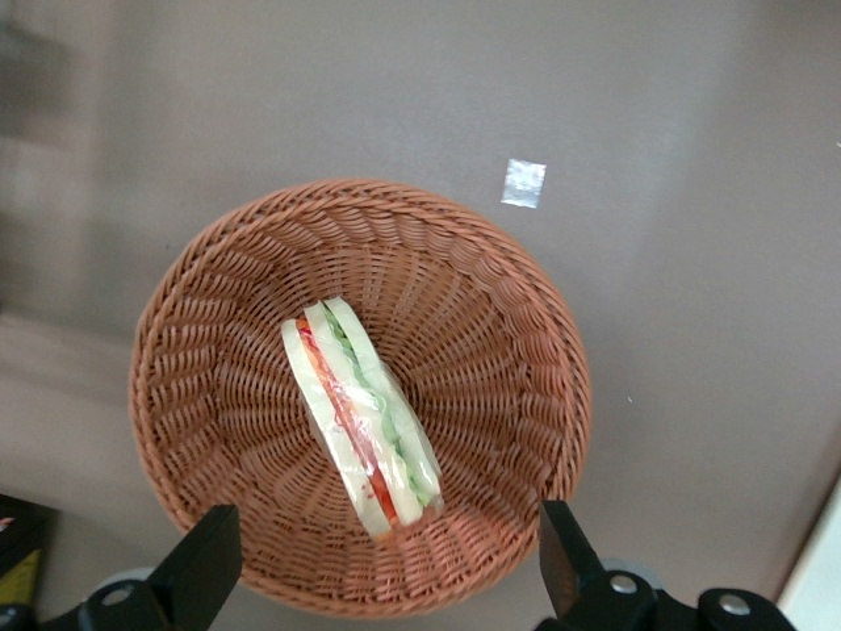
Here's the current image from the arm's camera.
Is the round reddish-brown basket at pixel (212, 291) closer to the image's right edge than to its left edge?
no

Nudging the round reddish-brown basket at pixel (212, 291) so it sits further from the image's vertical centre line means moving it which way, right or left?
left

